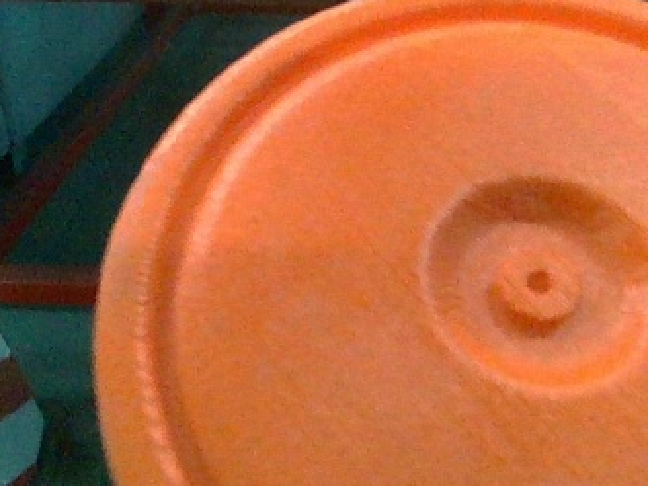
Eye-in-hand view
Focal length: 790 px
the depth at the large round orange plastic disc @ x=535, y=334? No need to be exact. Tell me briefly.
The depth is 0.07 metres.
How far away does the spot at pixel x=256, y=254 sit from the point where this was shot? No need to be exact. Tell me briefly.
Maybe 0.07 metres.
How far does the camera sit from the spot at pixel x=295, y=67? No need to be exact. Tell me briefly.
That's 0.07 metres.
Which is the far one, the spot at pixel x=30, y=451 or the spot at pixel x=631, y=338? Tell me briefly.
The spot at pixel x=30, y=451 is the more distant one.
